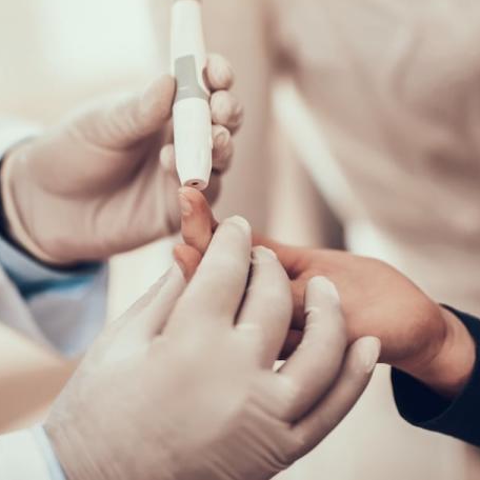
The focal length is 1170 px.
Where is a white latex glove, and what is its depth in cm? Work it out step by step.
Location: (108, 173)
Opposite edges: (12, 234), (235, 97)
Apparent size = √((235 - 12)² + (234 - 97)²) = 262 px
True size ≈ 13.5 cm
Depth = focal length × true size / apparent size = 1170 × 13.5 / 262 = 60.3 cm
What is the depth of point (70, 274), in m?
0.655
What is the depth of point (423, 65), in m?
0.687
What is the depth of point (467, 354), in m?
0.508
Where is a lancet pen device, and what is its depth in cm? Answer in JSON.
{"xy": [191, 84], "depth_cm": 51.1}
